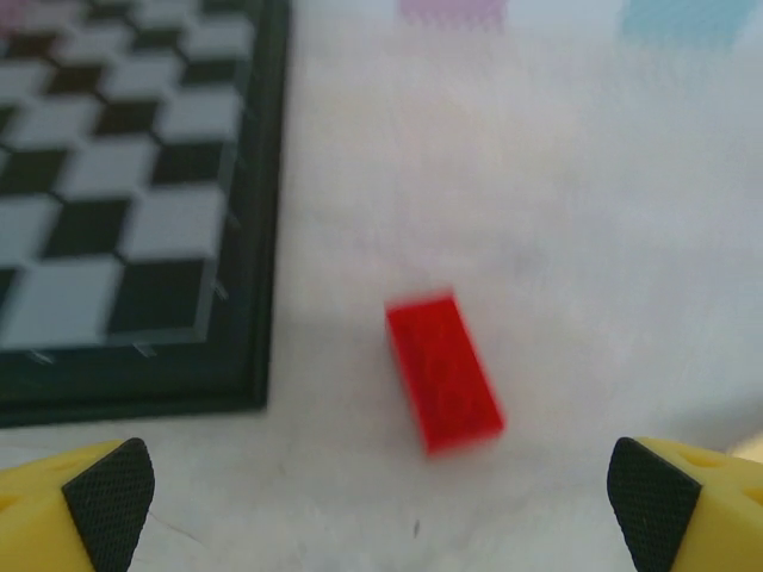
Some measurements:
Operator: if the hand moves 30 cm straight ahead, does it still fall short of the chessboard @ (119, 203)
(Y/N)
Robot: N
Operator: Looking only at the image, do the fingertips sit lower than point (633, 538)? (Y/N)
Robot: N.
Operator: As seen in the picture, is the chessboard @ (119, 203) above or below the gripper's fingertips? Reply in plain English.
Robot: In the picture, the chessboard @ (119, 203) is above the gripper's fingertips.
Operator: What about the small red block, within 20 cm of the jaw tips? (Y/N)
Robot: Y
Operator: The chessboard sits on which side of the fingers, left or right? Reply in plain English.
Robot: For the chessboard, it's left.
